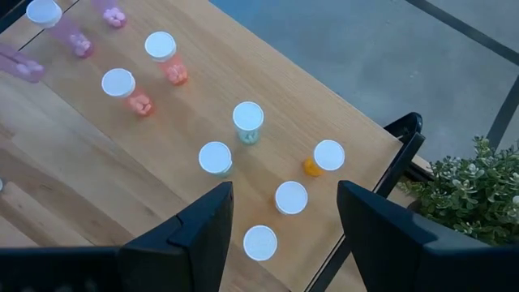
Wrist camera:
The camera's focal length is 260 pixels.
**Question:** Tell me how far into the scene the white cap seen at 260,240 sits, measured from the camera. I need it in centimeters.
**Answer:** 20.3

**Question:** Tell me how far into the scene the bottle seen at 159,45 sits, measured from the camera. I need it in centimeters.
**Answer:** 23.4

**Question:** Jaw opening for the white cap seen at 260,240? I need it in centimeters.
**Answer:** 2.6

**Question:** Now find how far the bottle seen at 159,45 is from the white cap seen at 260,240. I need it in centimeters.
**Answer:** 19.0

